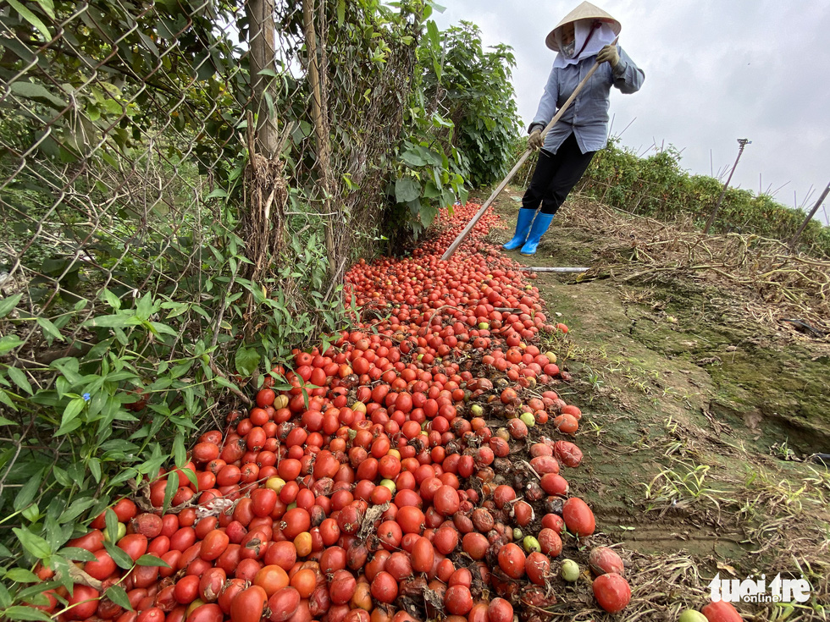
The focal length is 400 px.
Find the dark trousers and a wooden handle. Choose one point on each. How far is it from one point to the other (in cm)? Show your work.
Dark trousers: pixel (556, 176), depth ≈ 252.9 cm
Wooden handle: pixel (517, 166), depth ≈ 250.9 cm
Offset in the image plane ≈ 25.0 cm
Depth offset = 252.9 − 250.9 = 2.0 cm
Distance = √(offset in the image plane² + depth offset²) = √(25.0² + 2.0²) = 25.1 cm
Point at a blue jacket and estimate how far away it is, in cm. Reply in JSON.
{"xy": [584, 102], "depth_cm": 236.0}
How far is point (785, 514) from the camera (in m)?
1.049
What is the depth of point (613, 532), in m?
1.084
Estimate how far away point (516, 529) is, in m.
1.105
